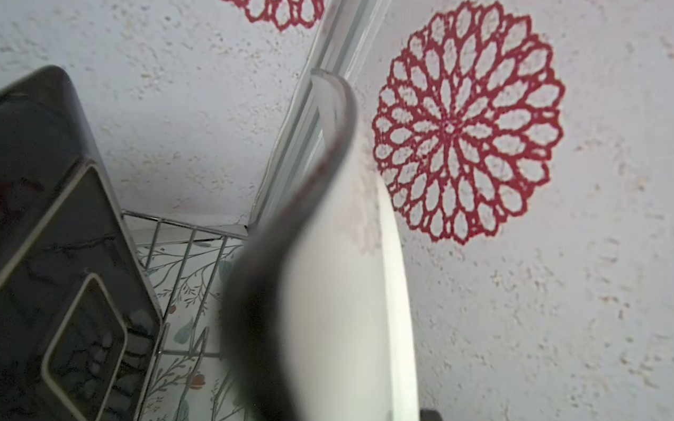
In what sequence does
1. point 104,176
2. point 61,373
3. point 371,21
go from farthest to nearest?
point 371,21, point 104,176, point 61,373

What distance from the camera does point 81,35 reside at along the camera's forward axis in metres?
0.34

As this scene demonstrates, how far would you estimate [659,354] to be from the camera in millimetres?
207

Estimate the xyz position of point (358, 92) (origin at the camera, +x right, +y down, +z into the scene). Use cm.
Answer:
(3.0, -13.1, 43.2)

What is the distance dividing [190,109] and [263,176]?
0.446 ft

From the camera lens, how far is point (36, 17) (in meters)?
0.32

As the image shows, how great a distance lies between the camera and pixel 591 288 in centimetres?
24.0

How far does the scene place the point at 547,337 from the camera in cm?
26.7

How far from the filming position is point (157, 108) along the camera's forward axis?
40.5 cm

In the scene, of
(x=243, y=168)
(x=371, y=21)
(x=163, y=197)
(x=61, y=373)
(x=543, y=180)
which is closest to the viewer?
(x=61, y=373)

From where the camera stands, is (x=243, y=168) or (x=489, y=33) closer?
(x=489, y=33)

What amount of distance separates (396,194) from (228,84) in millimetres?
216

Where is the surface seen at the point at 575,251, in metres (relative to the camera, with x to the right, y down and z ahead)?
(0.187, 0.030, 0.249)

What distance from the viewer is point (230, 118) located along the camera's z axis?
17.76 inches

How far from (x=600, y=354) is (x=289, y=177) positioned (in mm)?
405

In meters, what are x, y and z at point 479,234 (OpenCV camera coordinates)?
(0.133, 0.021, 0.313)

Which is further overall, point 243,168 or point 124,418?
point 243,168

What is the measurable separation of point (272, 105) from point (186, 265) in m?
0.20

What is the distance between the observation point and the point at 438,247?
34.9 cm

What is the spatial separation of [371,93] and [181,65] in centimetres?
19.3

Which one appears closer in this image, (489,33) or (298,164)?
(489,33)

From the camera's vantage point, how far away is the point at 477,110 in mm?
312

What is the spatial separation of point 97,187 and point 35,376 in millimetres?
96
